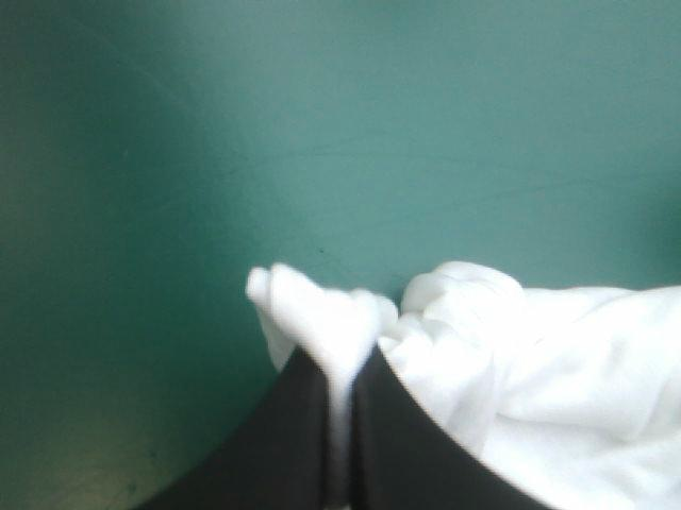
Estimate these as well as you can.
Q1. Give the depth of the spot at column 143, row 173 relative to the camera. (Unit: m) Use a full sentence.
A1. From where the picture was taken, the spot at column 143, row 173 is about 0.248 m away.

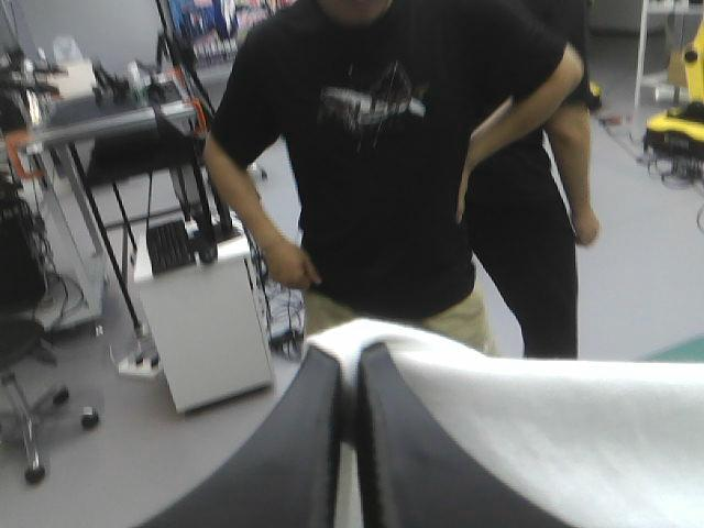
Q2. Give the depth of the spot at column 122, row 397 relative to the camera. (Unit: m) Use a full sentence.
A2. From where the picture was taken, the spot at column 122, row 397 is about 2.266 m away.

